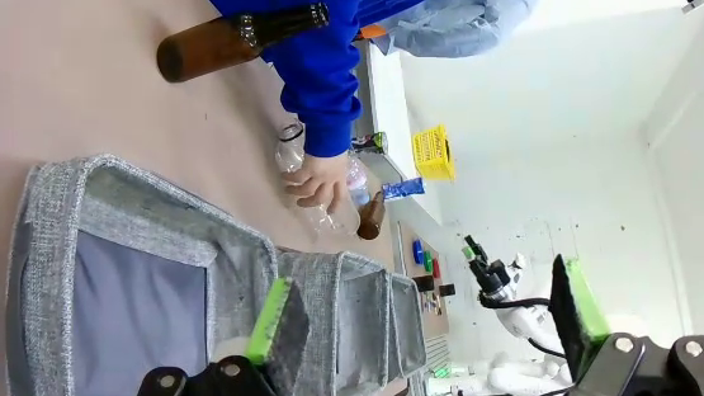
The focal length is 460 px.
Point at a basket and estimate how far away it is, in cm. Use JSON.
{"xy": [429, 144], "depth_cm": 246.2}
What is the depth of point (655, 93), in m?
2.974
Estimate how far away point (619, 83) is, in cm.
284.2
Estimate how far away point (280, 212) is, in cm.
67.5
